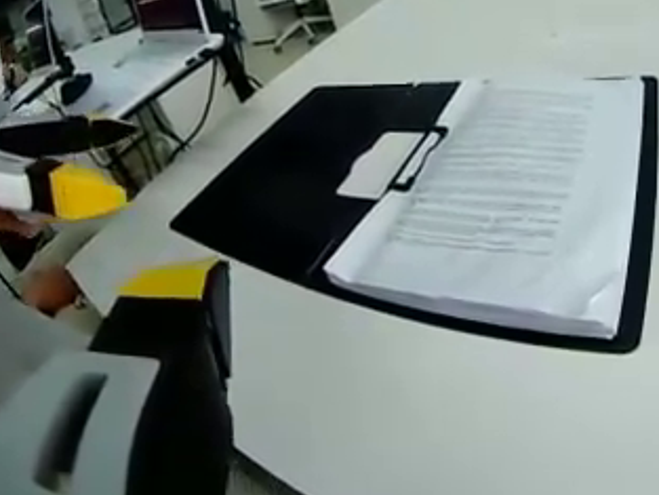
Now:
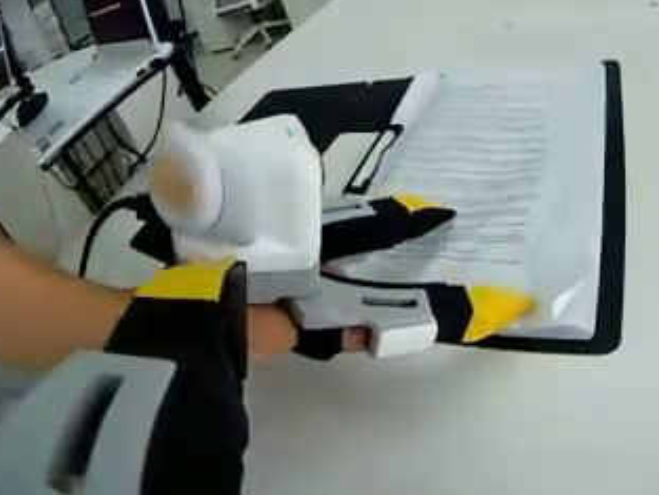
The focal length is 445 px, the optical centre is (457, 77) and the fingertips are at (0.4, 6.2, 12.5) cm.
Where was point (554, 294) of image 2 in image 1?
[582, 291]
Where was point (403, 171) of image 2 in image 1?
[445, 171]
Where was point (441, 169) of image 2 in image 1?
[481, 170]
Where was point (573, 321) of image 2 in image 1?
[598, 318]
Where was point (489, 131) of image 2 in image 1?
[529, 137]
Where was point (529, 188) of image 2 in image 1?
[564, 189]
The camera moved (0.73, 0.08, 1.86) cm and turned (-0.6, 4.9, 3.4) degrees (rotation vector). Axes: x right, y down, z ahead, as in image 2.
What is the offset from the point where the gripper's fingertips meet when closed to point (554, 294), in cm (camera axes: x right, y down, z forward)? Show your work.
Match in image 1: (582, 291)
Lens distortion: too large to triangulate
Depth ≈ 22.8 cm
Right of the camera ≈ 5.5 cm
Down from the camera ≈ 12.4 cm
Offset = (right, down, depth) - fingertips = (5.5, 12.4, 22.8) - (0.4, 6.2, 12.5) = (5.1, 6.2, 10.3) cm
Between the fingers? no
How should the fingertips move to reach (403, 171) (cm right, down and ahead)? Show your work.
Match in image 1: (445, 171)
Lens distortion: small
Corrected for the turn = (445, 171) rotated by (0.6, -4.9, -3.4) degrees = (412, 168)
Parallax in x = 412 - 403 = 9 px, too small to triangulate
Depth ≈ 37.3 cm
Right of the camera ≈ -4.6 cm
Down from the camera ≈ 8.1 cm
Offset = (right, down, depth) - fingertips = (-4.6, 8.1, 37.3) - (0.4, 6.2, 12.5) = (-5.0, 1.9, 24.8) cm
Between the fingers? no
